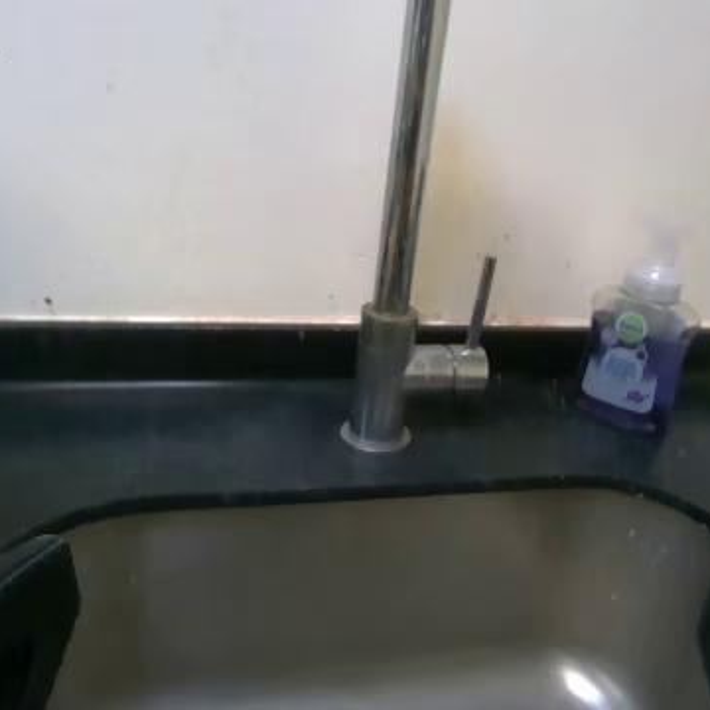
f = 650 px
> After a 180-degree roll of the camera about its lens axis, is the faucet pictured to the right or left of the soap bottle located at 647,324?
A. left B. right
B
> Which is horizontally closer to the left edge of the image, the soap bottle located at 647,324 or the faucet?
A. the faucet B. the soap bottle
A
